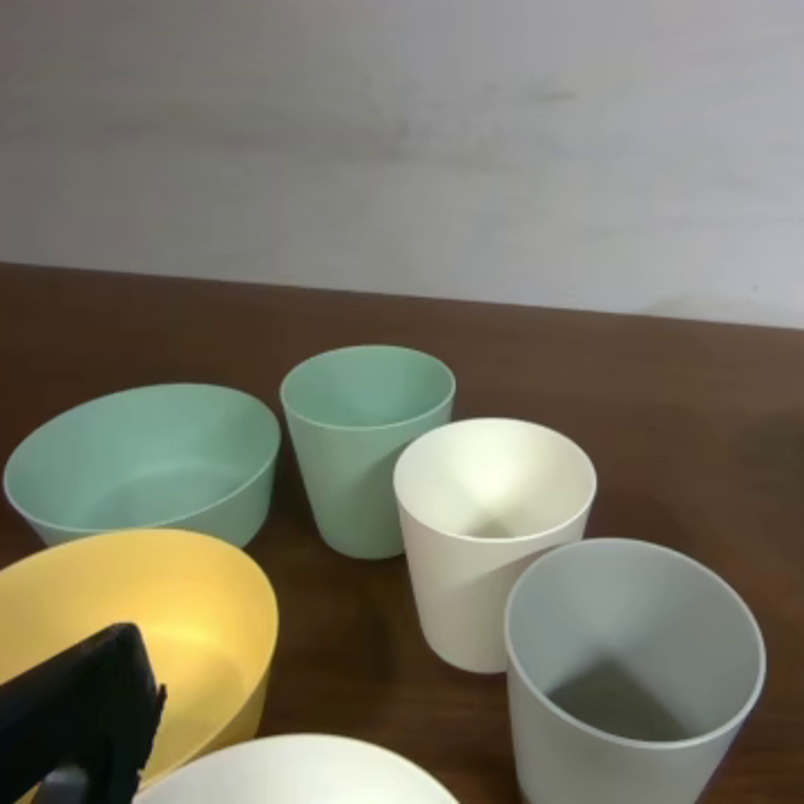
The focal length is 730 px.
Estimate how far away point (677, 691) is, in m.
0.255
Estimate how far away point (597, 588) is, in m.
0.252
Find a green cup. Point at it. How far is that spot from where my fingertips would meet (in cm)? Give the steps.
Where the fingertips would meet: at (502, 660), depth ~ 9.5 cm
Green cup: at (365, 394), depth ~ 37.1 cm
Ahead = object depth - fingertip depth = 37.1 - 9.5 = 27.6 cm
Right of the fingertips ~ -7.3 cm
Down from the fingertips ~ -3.9 cm
Distance = sqrt(ahead**2 + right**2 + down**2) = sqrt(27.6**2 + (-7.3)**2 + (-3.9)**2) = 28.8 cm
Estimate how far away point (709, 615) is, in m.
0.236
